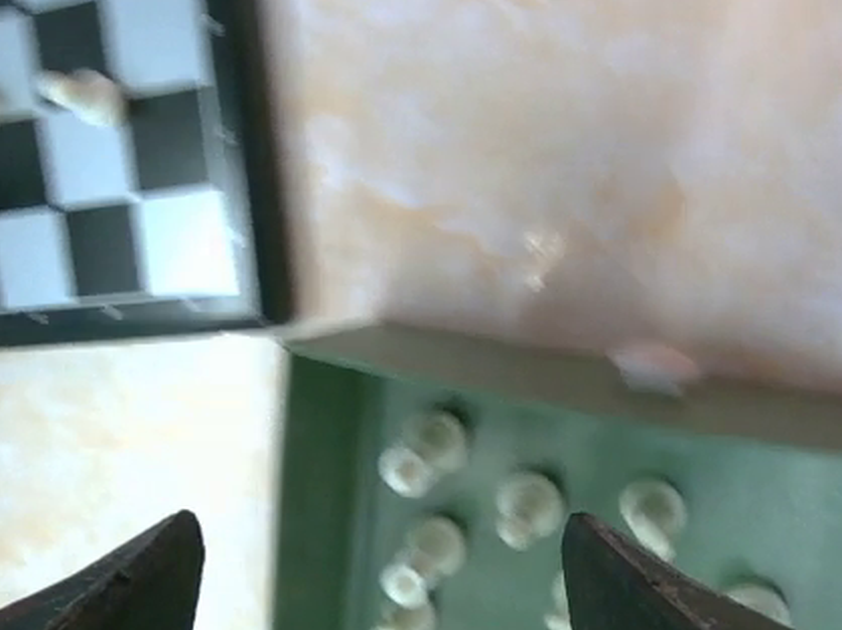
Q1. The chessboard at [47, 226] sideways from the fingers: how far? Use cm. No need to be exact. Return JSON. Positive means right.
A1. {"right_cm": -12}

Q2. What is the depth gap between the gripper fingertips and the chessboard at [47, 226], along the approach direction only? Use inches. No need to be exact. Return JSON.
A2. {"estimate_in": 6}

